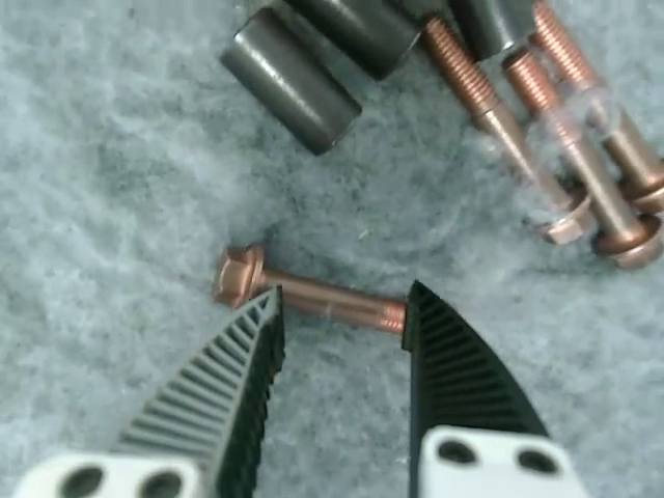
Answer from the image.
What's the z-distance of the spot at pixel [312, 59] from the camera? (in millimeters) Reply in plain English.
About 106 millimeters from the camera.
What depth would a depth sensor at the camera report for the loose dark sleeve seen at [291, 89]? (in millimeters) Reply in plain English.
Close to 107 millimeters.
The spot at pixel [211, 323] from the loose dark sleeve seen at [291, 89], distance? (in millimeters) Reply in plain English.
Around 62 millimeters, point to point.
